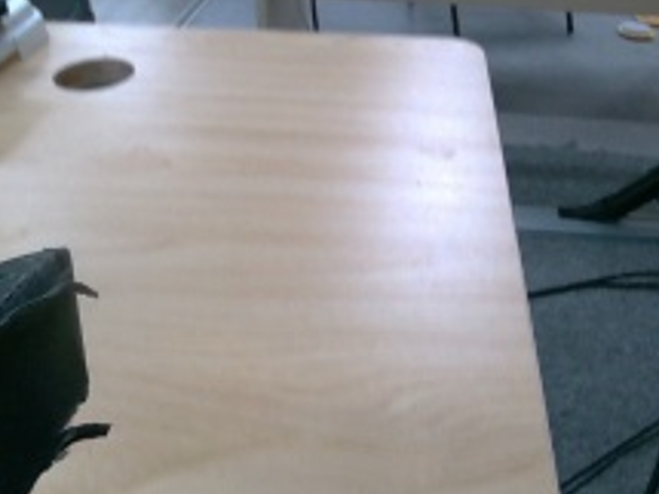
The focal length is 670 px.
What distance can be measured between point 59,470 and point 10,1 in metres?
0.359

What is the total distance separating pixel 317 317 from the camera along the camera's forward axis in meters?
0.253

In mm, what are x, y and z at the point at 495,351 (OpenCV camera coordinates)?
(60, 38, 239)

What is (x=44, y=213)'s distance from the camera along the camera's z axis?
1.008 ft

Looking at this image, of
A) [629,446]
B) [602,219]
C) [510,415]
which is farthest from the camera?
[602,219]

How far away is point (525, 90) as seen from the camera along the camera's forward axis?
6.036 ft

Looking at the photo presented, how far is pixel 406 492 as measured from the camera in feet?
0.644

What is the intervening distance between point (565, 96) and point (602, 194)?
0.484m

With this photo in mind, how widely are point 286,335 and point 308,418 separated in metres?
0.037

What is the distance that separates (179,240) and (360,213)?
0.081m

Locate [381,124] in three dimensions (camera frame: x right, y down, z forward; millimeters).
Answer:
(29, -69, 370)

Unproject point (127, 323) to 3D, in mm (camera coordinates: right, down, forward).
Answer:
(-75, 28, 251)

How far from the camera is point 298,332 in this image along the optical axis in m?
0.247

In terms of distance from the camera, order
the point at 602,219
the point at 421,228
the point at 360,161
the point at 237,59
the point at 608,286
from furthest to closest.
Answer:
the point at 602,219
the point at 608,286
the point at 237,59
the point at 360,161
the point at 421,228

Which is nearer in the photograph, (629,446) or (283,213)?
(283,213)

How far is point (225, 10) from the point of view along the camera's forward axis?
2.311 m

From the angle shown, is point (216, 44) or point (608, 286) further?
point (608, 286)

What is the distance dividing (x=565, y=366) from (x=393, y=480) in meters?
0.941

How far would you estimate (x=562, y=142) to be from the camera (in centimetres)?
161.8

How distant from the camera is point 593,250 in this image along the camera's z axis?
128.1 centimetres

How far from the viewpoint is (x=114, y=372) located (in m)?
0.233

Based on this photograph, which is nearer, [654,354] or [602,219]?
[654,354]

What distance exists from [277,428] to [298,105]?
223 millimetres
